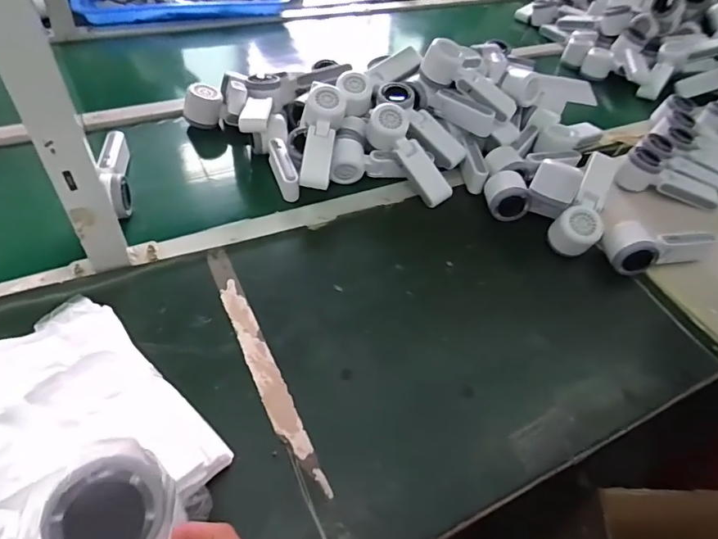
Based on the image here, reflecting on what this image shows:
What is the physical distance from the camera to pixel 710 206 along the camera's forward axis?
0.771 metres

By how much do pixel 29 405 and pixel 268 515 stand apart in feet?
0.735

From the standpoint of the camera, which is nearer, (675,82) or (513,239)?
(513,239)

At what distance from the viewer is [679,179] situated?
0.776 m

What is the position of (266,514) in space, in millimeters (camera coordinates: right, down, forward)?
(-83, 218, 419)

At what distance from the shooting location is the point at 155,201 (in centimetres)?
70.8

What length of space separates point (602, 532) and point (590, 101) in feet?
2.575

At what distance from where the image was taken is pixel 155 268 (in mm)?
564

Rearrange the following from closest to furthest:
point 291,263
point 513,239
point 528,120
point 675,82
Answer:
1. point 291,263
2. point 513,239
3. point 528,120
4. point 675,82

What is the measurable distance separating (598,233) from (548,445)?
11.82 inches

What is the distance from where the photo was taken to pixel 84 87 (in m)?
1.035

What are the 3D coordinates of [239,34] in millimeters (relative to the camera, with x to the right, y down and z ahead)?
(-282, -552, 1106)

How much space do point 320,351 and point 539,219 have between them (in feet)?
1.270

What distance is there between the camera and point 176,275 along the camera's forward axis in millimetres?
564

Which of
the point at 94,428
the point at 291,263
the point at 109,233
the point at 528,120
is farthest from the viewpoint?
the point at 528,120

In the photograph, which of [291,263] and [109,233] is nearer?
[109,233]

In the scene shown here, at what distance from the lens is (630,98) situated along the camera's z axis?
103.4cm

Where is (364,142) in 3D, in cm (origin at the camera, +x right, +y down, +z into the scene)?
(0.8, -19.7, 73.6)

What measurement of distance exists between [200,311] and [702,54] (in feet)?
3.897

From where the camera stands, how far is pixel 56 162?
439 millimetres

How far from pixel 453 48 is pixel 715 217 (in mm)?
463

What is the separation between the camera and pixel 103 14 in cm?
99.3

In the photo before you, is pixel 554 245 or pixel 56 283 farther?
pixel 554 245
